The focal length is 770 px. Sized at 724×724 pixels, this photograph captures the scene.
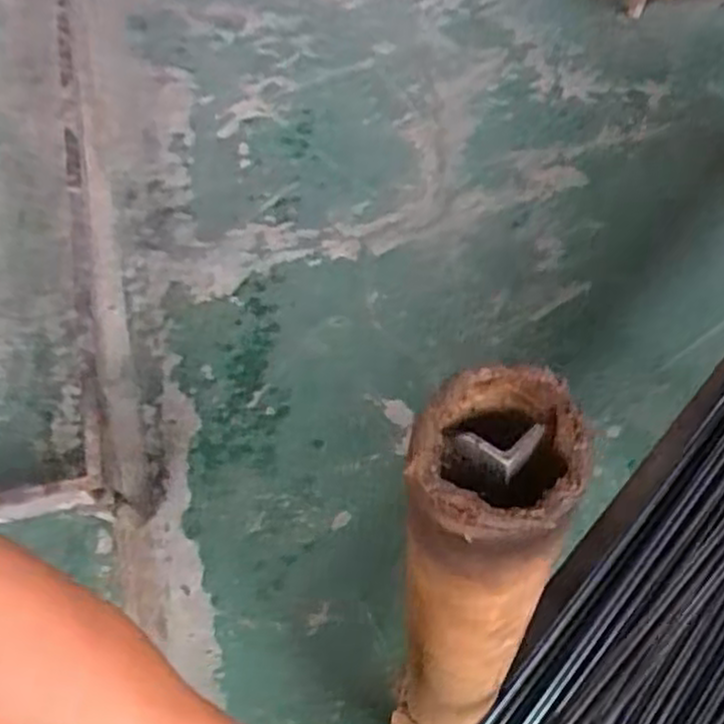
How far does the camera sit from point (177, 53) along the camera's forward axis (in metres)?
2.477

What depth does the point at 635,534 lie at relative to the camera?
815 millimetres

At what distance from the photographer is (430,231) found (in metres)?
2.016

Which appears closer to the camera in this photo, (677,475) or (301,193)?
(677,475)

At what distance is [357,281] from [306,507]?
0.609 metres

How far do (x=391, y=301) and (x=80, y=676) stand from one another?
152.1 centimetres

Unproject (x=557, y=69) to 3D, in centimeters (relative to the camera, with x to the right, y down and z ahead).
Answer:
(59.5, -81.0, 247.5)

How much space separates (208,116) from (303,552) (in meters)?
1.299

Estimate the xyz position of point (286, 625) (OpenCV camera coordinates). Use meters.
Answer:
(-0.140, 0.497, 1.405)

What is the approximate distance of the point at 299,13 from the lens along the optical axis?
8.536ft

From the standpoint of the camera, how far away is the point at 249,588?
4.825 ft

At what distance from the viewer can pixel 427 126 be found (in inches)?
88.01

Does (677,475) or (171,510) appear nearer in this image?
(677,475)

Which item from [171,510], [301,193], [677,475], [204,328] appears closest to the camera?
[677,475]

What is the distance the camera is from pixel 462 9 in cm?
258.3

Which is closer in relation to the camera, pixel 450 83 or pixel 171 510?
pixel 171 510

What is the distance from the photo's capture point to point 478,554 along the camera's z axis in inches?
13.76

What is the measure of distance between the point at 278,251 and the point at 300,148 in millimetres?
378

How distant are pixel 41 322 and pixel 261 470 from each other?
63.6 centimetres

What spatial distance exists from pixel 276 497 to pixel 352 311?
51.0 centimetres

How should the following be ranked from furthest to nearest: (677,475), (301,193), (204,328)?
(301,193) → (204,328) → (677,475)

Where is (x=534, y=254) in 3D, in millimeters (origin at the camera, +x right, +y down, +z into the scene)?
(416, -230, 1887)

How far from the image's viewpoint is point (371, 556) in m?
1.463
